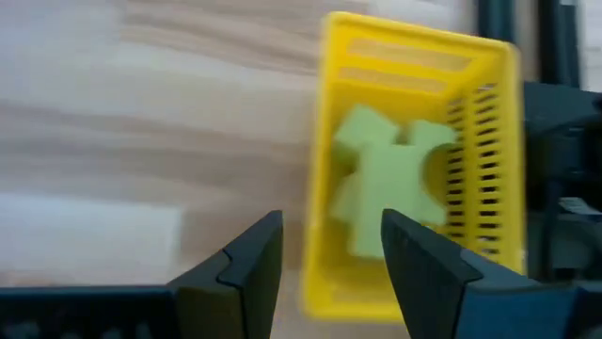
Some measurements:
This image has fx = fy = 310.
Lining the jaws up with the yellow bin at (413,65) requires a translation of 5.6 cm right and 5.0 cm up.
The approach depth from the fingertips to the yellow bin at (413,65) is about 10.8 cm.
